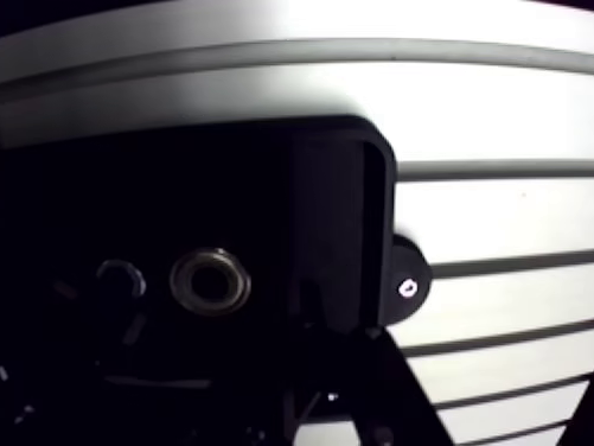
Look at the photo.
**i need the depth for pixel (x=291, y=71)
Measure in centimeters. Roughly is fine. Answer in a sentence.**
The estimated depth of pixel (x=291, y=71) from the camera is 16 cm.

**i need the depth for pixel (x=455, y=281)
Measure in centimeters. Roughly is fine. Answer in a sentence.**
The estimated depth of pixel (x=455, y=281) from the camera is 21 cm.

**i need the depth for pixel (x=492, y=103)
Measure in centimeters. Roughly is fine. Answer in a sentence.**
The estimated depth of pixel (x=492, y=103) from the camera is 17 cm.

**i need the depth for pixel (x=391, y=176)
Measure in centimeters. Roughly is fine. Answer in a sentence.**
The estimated depth of pixel (x=391, y=176) from the camera is 16 cm.

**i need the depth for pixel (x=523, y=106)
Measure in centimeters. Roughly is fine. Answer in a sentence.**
The estimated depth of pixel (x=523, y=106) from the camera is 17 cm.

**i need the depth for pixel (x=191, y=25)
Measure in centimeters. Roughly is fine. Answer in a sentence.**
The estimated depth of pixel (x=191, y=25) from the camera is 15 cm.

